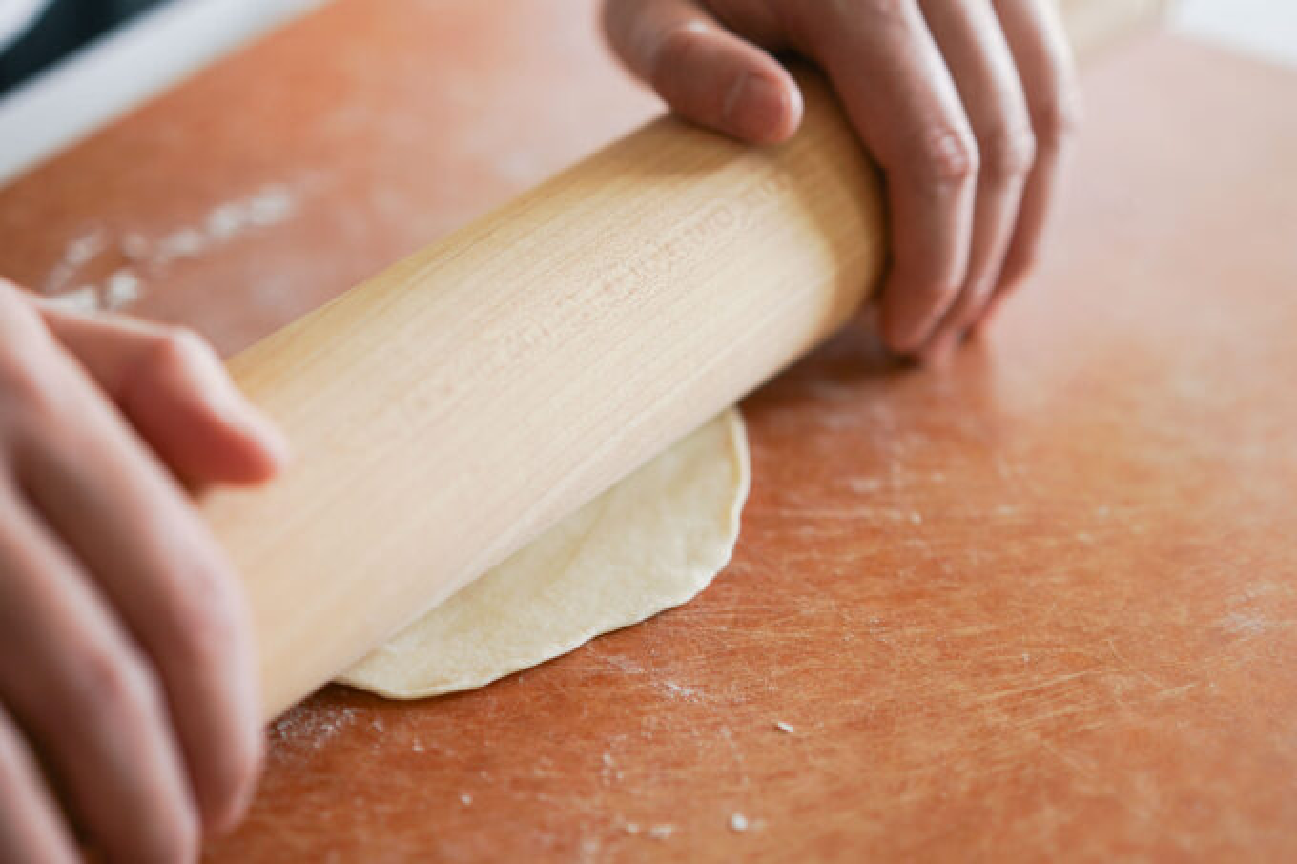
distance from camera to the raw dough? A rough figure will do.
About 13 inches.

